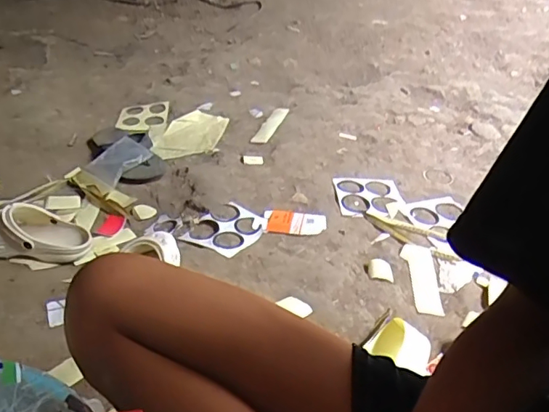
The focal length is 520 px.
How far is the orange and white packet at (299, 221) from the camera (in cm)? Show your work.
Endpoints: (267, 220), (327, 226)
Real span ~ 11.4 cm
Apparent span = sqrt((327 - 267)**2 + (226 - 220)**2) = 60 px
Distance = focal length * real span / apparent span = 520 * 11.4 / 60 = 98.8 cm
